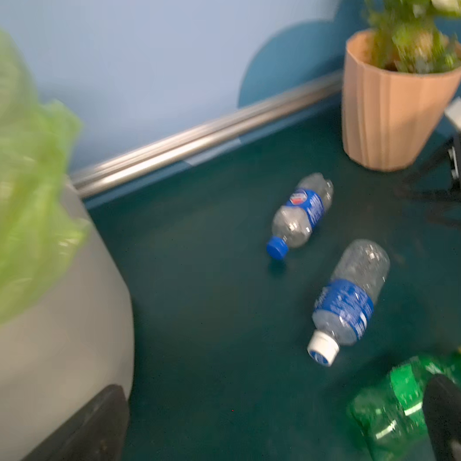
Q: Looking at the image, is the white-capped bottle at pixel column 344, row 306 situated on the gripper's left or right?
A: right
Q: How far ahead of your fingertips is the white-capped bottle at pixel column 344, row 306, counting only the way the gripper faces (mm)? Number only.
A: 204
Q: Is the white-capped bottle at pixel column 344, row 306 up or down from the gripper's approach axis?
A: down
